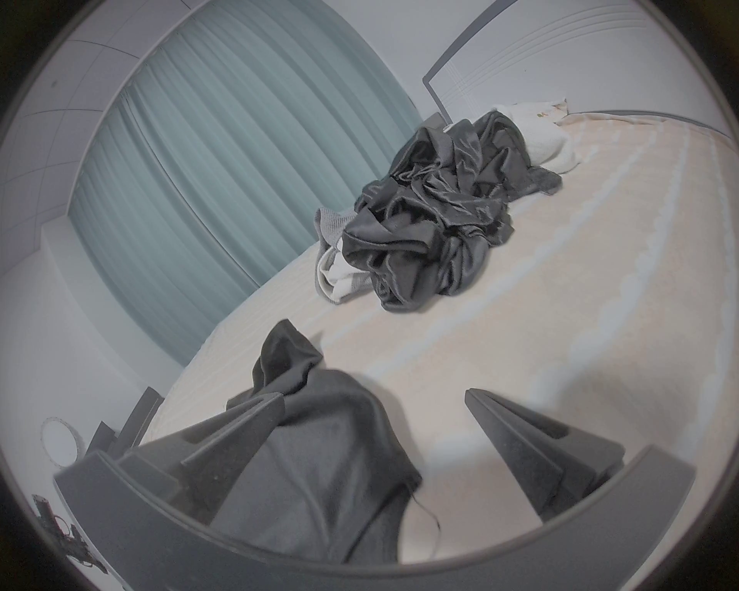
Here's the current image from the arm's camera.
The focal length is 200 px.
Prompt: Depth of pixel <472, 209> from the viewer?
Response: 17.5 centimetres

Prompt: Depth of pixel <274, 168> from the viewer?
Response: 111.3 centimetres

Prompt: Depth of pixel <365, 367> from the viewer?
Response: 15.6 centimetres

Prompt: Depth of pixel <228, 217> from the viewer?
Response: 120.4 centimetres

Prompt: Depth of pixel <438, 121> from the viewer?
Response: 90.7 centimetres

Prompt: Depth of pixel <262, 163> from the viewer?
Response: 108.4 centimetres

